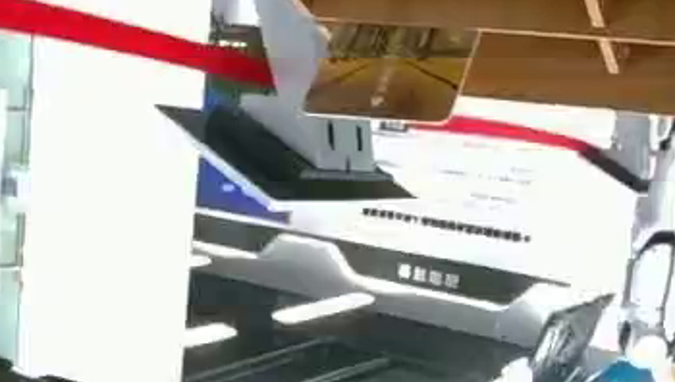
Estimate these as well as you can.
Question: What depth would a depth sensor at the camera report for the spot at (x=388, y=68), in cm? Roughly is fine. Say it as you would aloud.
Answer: twenty-seven centimetres

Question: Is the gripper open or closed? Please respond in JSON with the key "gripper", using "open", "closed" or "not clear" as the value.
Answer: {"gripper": "not clear"}

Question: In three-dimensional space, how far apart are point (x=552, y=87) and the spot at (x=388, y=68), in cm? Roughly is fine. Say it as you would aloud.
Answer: five centimetres

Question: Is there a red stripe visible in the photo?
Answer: Yes, there is.

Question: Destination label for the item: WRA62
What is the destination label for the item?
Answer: WRA62

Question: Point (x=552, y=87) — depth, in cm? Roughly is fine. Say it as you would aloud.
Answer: twenty-seven centimetres

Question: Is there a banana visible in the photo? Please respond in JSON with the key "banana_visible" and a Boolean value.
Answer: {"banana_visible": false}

